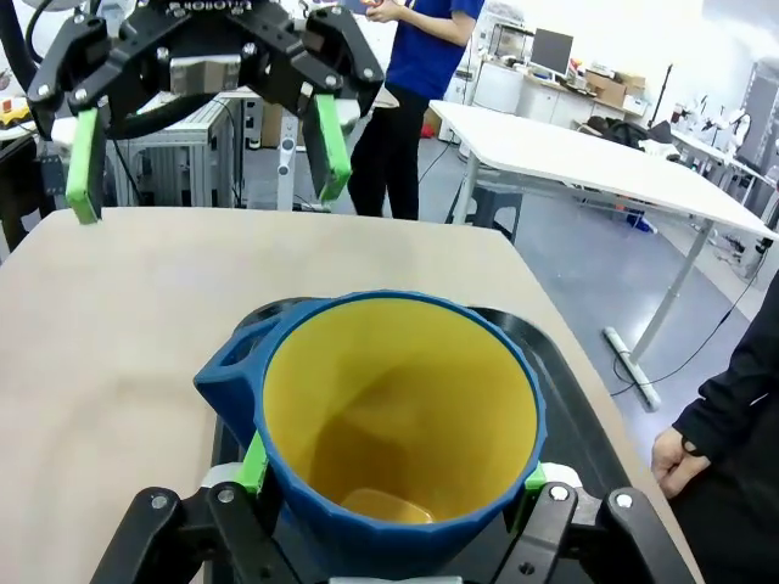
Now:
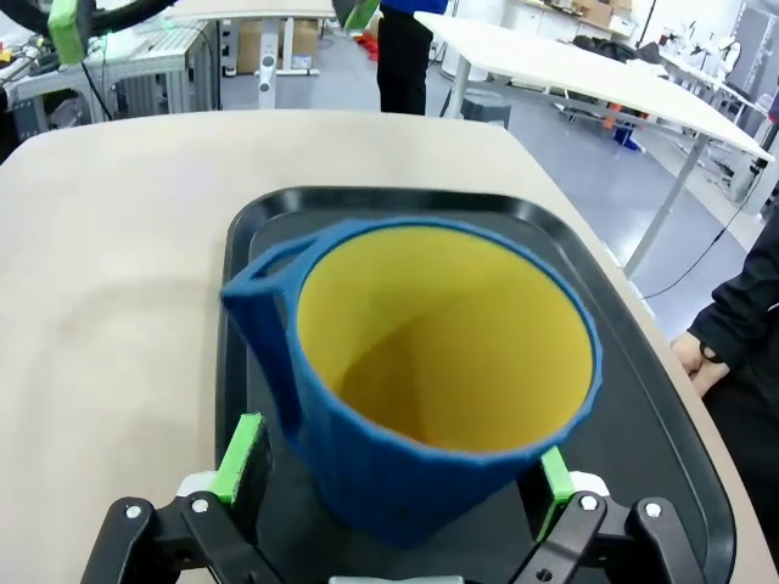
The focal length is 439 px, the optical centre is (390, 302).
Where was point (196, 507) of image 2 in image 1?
on the gripper
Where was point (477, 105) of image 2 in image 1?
[490, 191]
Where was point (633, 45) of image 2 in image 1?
[645, 125]
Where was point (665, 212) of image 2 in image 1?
[672, 296]
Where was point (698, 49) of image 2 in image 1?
[709, 124]
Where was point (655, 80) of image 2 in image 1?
[663, 164]
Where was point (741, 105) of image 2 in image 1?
[752, 178]
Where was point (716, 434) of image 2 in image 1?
[679, 533]
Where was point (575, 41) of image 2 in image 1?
[589, 123]
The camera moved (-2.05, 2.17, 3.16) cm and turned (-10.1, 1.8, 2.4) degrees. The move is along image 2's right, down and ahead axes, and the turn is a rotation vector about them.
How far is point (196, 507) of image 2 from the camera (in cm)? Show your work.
Match in image 1: it moves with the camera, so can't triangulate
Estimated depth ≈ 8.6 cm
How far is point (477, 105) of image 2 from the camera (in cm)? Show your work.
Match in image 1: (490, 191)
Lens distortion: too large to triangulate
Estimated depth ≈ 173.4 cm
